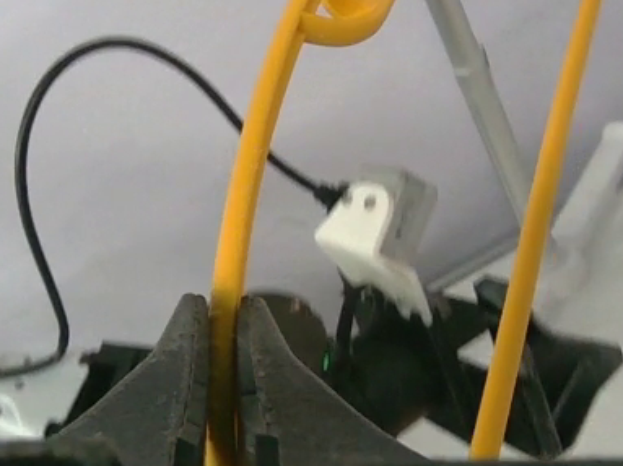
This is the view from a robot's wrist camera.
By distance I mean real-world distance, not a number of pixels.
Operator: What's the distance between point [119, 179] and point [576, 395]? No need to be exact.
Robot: 47 centimeters
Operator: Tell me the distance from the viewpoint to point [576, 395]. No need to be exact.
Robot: 37 centimeters
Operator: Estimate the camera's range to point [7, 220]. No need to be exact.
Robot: 68 centimeters
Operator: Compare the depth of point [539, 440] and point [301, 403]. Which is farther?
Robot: Point [539, 440]
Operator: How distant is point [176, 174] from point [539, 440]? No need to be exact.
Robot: 45 centimeters
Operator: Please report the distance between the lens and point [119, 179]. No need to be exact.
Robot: 69 centimeters
